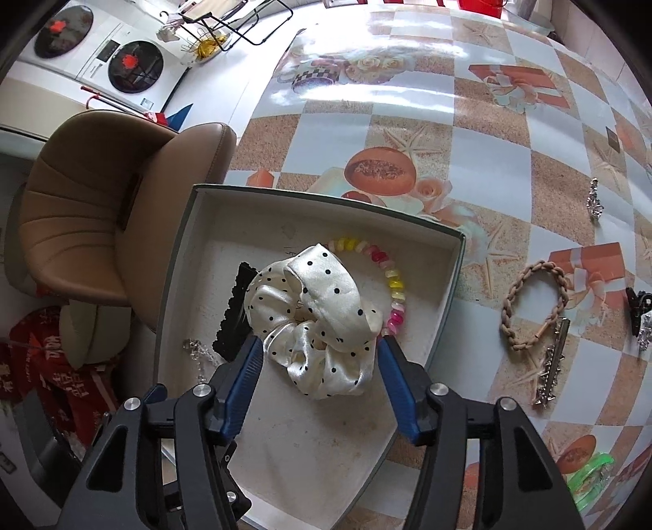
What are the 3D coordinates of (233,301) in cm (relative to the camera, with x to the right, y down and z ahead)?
(-6.8, 1.9, 19.1)

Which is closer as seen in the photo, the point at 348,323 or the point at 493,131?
the point at 348,323

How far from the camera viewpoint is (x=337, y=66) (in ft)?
0.602

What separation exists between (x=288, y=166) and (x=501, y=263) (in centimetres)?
17.9

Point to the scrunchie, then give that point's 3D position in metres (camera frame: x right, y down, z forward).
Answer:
(318, 310), at (0.000, 0.014, 0.112)

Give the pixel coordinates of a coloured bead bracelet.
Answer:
(391, 281)

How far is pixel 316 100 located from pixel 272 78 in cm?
8.5

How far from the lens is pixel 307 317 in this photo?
14.8 centimetres

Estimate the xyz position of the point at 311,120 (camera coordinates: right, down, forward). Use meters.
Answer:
(-0.007, -0.139, 0.190)

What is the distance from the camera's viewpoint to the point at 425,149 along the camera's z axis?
0.153 meters

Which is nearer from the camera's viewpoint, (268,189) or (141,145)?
(268,189)

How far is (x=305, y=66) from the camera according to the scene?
0.198 metres

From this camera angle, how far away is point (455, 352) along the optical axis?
0.138 meters

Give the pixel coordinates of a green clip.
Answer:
[587, 477]

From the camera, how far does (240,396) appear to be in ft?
0.261

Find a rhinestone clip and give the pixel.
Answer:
(550, 367)

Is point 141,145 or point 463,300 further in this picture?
point 141,145

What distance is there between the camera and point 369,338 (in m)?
0.114

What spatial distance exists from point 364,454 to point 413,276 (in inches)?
5.26

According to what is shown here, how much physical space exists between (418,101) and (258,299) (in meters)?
0.197

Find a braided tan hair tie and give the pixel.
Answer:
(538, 302)

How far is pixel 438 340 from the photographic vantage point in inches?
4.52

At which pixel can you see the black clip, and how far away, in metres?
(232,318), 0.190 metres
